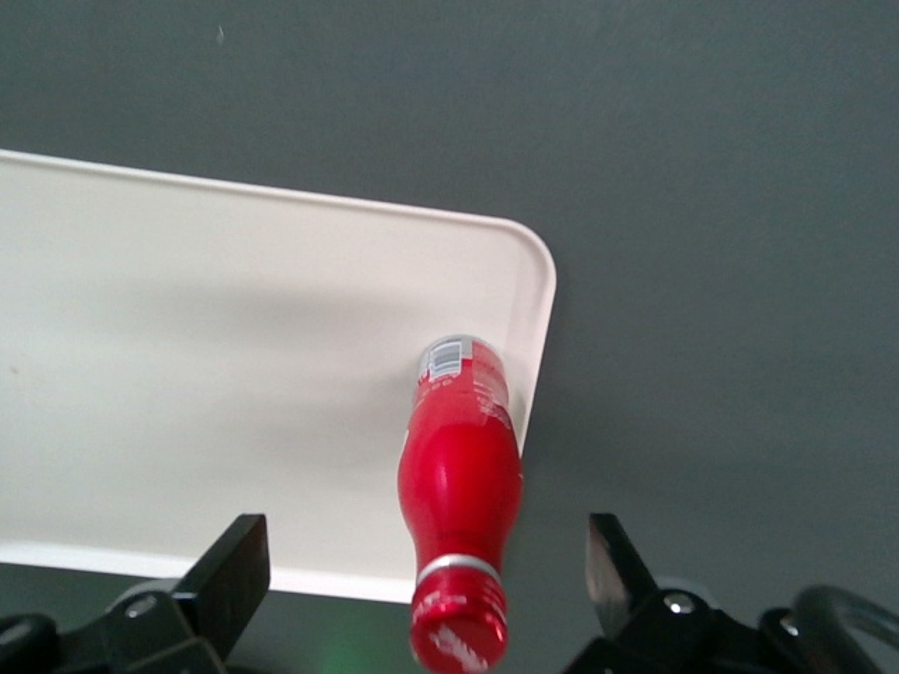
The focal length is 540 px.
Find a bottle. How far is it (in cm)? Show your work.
Pixel: (460, 464)
Edges: (401, 504), (519, 504)
Apparent span = 519 - 401 = 118 px
Real span ≈ 4.2 cm
Depth = focal length * real span / apparent span = 540 * 4.2 / 118 = 19.2 cm
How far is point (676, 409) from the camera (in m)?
0.32
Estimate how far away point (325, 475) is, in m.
0.33
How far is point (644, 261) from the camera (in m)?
0.29
